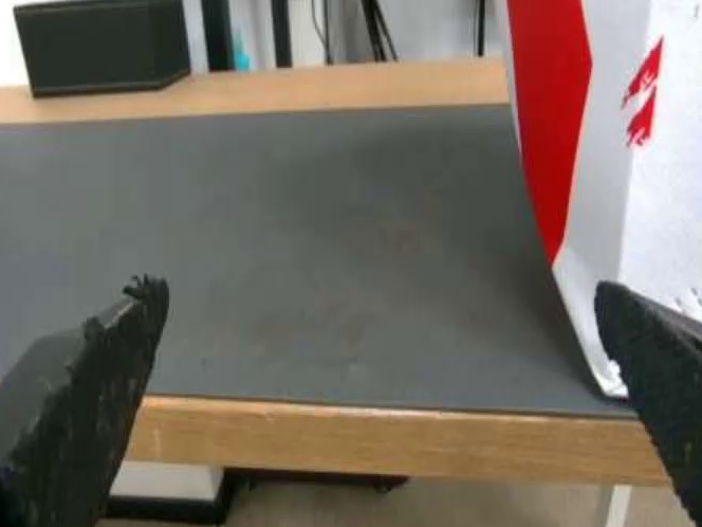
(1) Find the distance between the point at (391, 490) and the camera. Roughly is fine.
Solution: 124 centimetres
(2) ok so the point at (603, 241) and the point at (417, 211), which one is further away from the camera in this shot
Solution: the point at (417, 211)
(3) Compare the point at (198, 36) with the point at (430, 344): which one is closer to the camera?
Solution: the point at (430, 344)
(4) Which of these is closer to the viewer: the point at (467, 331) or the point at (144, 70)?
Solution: the point at (467, 331)
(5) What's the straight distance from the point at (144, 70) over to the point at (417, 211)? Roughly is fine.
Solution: 53 centimetres
